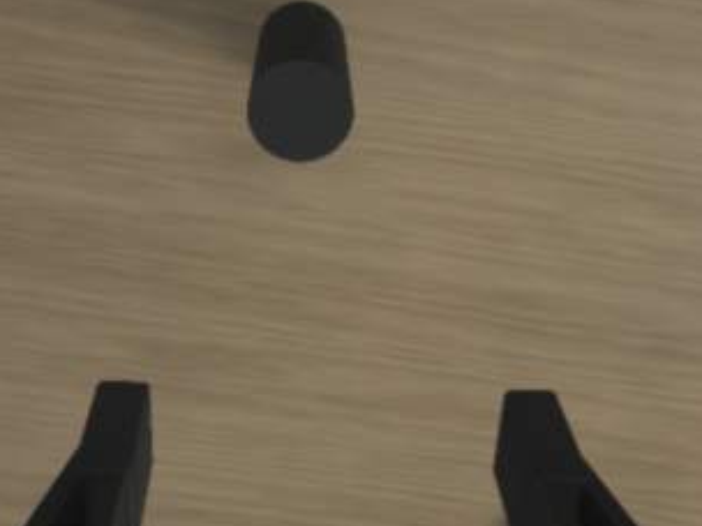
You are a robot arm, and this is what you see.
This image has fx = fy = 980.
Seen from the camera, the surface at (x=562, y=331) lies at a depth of 0.395 meters.
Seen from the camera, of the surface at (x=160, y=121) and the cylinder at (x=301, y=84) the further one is the surface at (x=160, y=121).
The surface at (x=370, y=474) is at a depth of 0.425 meters.
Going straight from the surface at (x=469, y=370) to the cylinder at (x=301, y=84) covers 0.174 meters.
